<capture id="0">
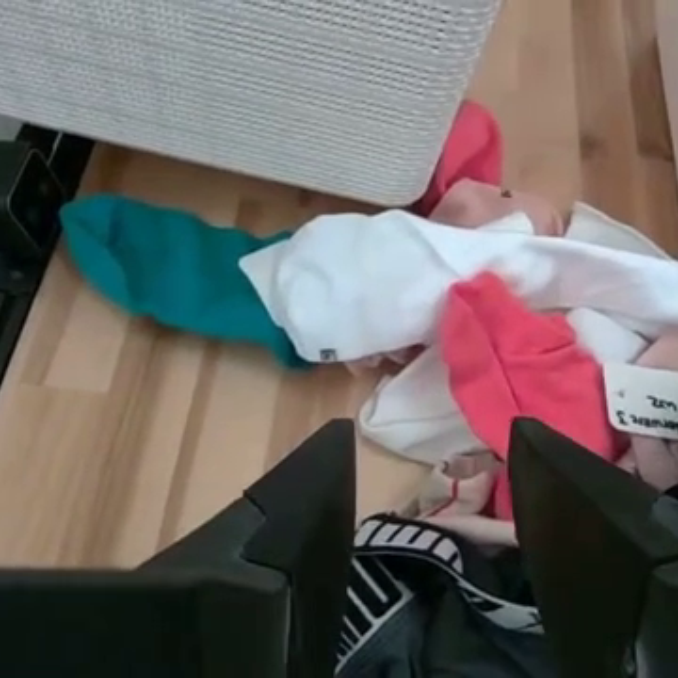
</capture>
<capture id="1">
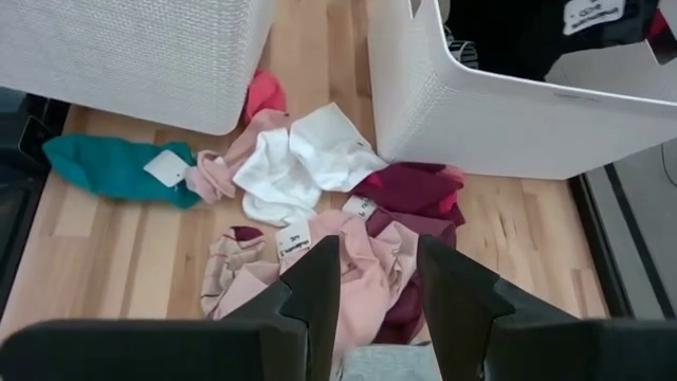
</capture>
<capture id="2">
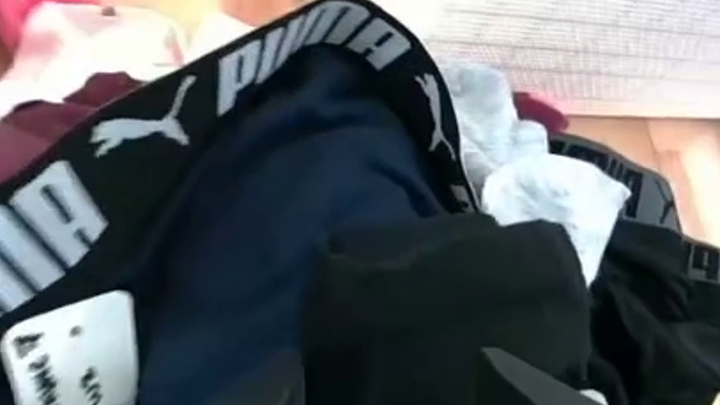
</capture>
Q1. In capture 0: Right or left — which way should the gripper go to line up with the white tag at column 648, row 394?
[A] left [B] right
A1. [B]

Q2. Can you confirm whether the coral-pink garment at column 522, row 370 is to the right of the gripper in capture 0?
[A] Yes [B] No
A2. [A]

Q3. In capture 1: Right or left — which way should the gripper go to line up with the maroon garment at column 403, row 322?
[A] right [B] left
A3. [A]

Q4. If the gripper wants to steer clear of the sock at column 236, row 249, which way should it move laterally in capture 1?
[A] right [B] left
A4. [A]

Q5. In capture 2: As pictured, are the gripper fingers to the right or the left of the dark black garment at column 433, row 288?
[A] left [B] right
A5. [A]

